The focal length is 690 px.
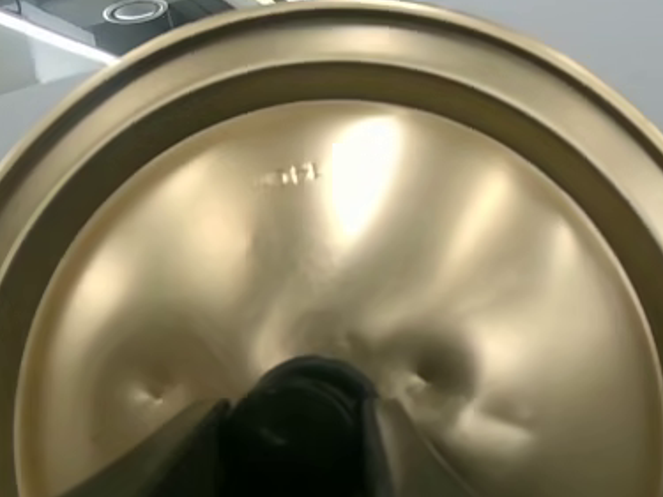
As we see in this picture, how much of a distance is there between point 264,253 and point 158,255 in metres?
0.026

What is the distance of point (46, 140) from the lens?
160mm

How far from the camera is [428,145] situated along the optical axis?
0.155 m

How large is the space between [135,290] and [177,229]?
18 millimetres

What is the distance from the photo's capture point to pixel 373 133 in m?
0.157

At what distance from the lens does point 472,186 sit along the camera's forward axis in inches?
5.97

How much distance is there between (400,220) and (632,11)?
0.365m

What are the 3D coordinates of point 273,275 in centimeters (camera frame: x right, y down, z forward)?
(-1.3, 0.6, 16.1)

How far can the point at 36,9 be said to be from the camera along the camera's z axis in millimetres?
3478

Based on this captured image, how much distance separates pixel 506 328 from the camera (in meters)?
0.150

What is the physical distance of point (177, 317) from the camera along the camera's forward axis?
0.164m

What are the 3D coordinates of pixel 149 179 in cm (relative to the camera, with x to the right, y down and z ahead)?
(-4.3, -1.6, 16.5)

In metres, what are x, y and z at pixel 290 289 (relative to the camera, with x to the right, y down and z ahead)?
(-0.009, 0.009, 0.160)

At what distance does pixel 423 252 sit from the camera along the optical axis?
0.508 ft

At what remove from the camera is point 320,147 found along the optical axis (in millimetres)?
160

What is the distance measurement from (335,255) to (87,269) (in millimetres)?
60
